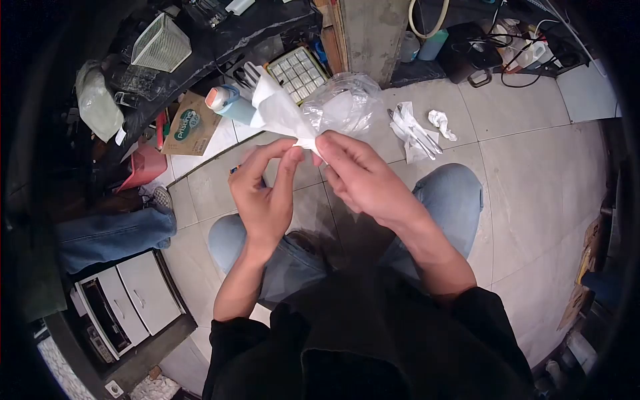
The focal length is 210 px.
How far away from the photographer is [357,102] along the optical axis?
0.50 meters

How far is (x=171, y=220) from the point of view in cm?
82.7

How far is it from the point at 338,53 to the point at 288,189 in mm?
374

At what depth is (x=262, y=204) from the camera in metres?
0.20

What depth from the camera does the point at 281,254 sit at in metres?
0.36

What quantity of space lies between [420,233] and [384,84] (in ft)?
1.90

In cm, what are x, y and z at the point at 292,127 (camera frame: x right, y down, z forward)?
(-2.7, -7.4, 17.8)

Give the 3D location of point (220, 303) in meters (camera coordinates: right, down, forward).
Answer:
(-0.169, 0.161, 0.287)

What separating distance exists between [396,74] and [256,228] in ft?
2.20

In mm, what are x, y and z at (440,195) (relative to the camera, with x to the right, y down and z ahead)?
(174, -16, 262)

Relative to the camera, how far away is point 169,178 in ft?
2.68

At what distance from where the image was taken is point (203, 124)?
626mm

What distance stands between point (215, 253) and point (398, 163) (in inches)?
23.12

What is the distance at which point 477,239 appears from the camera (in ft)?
2.02

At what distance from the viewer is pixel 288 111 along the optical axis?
0.573 ft

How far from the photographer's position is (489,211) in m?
0.60

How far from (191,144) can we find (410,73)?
0.83 metres

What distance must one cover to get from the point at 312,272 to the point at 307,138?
11.99 inches
